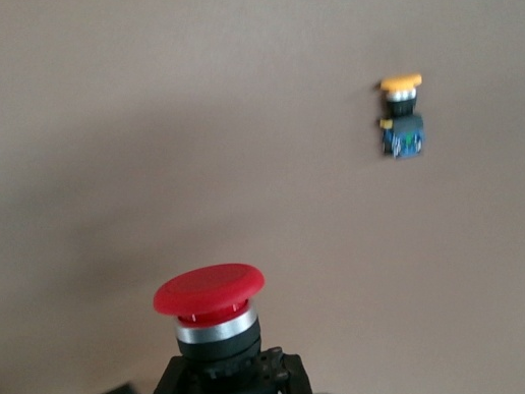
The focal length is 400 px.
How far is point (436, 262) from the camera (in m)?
0.485
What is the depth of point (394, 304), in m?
0.499
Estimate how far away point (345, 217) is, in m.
0.445
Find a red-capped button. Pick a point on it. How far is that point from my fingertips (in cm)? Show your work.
Where the fingertips would meet: at (235, 375), depth ≈ 16.4 cm
Red-capped button: at (206, 296), depth ≈ 13.3 cm
Forward = object depth − fingertip depth = 13.3 − 16.4 = -3.1 cm
Right of the fingertips ≈ -0.8 cm
Down from the fingertips ≈ -3.8 cm
Total distance = √(forward² + right² + down²) = √((-3.1)² + (-0.8)² + (-3.8)²) = 5.0 cm
